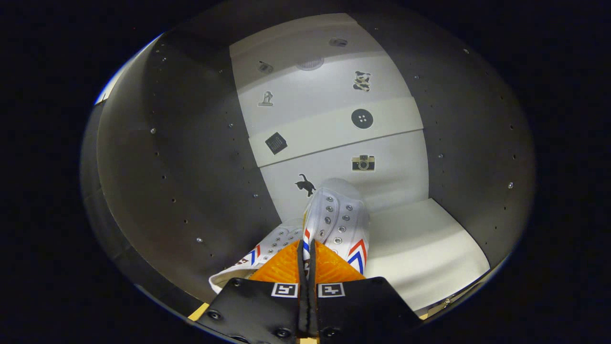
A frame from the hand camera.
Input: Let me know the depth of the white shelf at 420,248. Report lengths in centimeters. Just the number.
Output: 14.9
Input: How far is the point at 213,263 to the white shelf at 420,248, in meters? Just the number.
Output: 0.263
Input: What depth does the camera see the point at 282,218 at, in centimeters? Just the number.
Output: 32.5
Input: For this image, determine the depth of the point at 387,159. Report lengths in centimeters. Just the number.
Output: 25.3
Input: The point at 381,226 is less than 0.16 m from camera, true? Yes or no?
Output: No
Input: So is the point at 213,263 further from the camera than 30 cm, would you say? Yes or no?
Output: No
